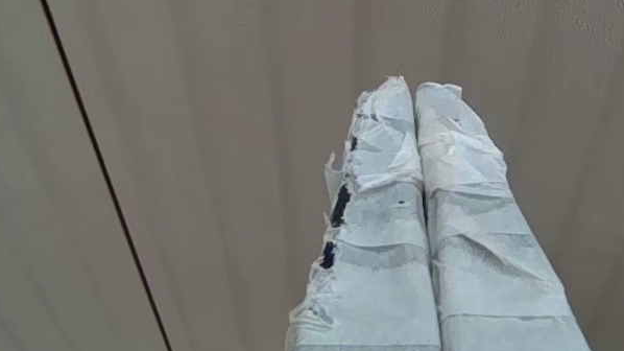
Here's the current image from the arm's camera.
- What's the z-distance of point (176, 199) from the camera? (Unit: inches)
- 16.7 in
- Where along the depth axis is point (17, 338), counting from the camera? (Unit: inches)
- 22.3 in
- what depth is point (245, 233) at
(Unit: inches)
- 17.5 in
